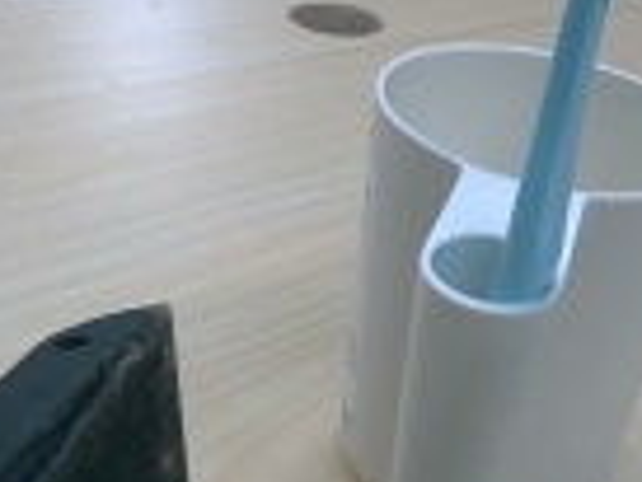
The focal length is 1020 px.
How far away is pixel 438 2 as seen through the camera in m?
0.573

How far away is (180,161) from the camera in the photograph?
384mm

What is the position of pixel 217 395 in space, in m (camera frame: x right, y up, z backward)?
(-0.026, -0.041, -0.275)

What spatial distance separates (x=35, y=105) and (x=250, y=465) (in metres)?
0.211

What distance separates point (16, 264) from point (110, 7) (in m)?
0.222

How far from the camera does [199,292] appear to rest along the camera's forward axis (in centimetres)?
31.4

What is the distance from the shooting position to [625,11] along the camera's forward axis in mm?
597

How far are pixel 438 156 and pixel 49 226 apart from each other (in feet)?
0.602

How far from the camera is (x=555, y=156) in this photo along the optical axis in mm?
139

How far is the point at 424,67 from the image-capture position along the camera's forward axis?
0.770ft

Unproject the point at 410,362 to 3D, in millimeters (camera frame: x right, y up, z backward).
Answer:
(15, -19, -161)

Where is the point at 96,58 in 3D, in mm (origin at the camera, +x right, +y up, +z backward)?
(-92, 77, -456)

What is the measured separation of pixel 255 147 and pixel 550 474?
21.2 centimetres

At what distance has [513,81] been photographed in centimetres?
24.4

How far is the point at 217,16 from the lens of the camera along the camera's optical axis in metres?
0.518

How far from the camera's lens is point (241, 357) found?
288mm

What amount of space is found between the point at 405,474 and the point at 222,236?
18.1 cm
